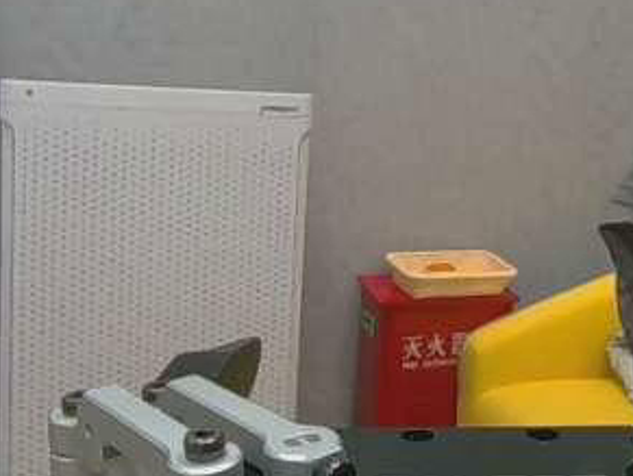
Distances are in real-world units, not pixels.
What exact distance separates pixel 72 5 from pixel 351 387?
114.1cm

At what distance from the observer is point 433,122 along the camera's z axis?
7.094 ft

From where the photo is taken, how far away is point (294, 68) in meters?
2.06

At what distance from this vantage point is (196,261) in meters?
1.71

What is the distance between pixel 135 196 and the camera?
1651 mm

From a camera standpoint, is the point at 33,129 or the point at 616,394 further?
the point at 616,394

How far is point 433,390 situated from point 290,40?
893 mm

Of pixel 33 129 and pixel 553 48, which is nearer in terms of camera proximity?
pixel 33 129

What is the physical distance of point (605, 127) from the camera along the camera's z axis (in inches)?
89.31

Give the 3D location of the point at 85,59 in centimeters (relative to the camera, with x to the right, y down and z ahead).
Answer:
(-51.0, -40.2, 196.2)

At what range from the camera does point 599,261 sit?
91.57 inches

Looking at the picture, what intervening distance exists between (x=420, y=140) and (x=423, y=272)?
35.7 centimetres

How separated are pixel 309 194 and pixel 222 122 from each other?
51.7cm

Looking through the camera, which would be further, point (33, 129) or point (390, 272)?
point (390, 272)

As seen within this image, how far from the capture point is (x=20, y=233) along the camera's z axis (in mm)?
1625

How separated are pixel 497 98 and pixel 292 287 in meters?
0.81

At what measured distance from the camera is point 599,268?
2330 millimetres

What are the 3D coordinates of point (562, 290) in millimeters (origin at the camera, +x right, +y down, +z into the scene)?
(680, 145, 2330)

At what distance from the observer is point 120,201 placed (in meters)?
1.65

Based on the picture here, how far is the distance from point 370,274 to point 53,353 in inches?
32.22

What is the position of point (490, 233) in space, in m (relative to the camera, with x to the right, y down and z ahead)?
(0.466, -0.012, 2.259)
